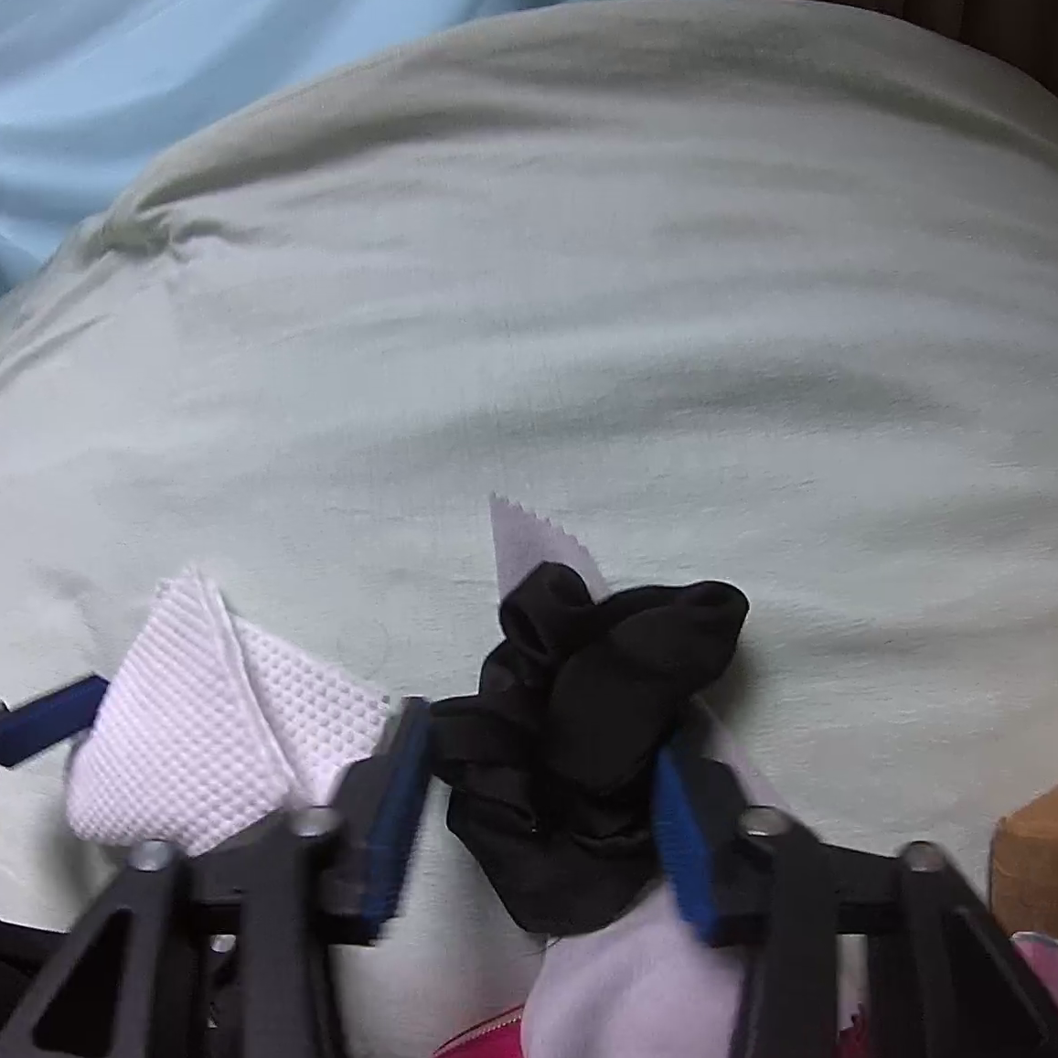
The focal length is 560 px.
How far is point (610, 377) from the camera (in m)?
0.155
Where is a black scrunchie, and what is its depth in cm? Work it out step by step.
Pixel: (596, 716)
Endpoints: (450, 698), (655, 768)
Apparent span = √((655 - 450)² + (768 - 698)²) = 217 px
Physical span ≈ 4.2 cm
Depth = focal length × physical span / apparent span = 560 × 4.2 / 217 = 10.8 cm
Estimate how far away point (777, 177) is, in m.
0.176
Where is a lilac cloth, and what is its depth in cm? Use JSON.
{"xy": [624, 999], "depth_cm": 7.5}
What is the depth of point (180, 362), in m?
0.202
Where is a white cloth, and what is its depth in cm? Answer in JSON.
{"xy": [202, 743], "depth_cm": 12.7}
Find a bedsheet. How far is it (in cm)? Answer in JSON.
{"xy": [624, 313], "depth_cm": 16.3}
